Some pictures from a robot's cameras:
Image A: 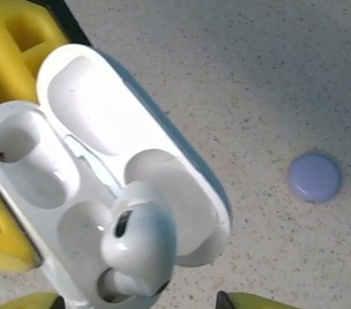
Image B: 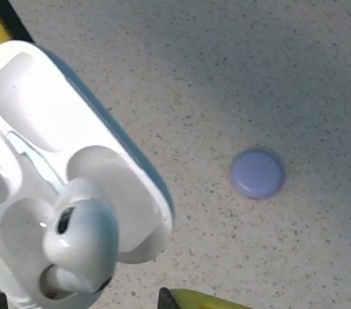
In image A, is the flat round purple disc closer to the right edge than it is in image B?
Yes.
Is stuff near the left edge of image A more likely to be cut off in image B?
Yes.
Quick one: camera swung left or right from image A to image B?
Right.
